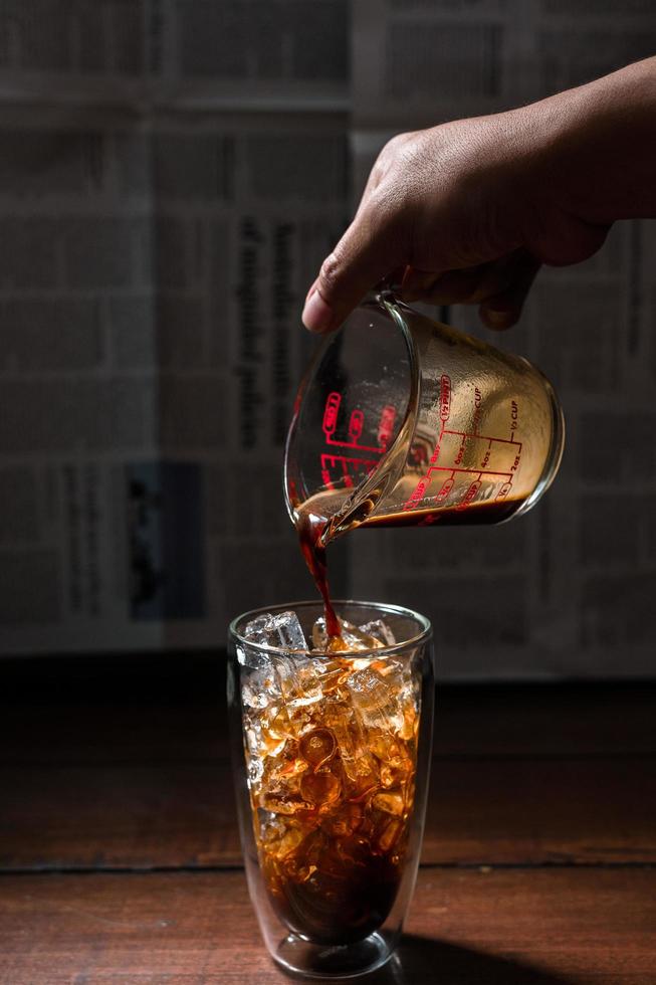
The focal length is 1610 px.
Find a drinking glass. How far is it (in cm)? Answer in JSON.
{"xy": [331, 786], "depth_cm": 59.1}
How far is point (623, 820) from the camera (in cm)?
72.2
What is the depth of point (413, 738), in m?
0.617
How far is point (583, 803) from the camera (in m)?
0.742
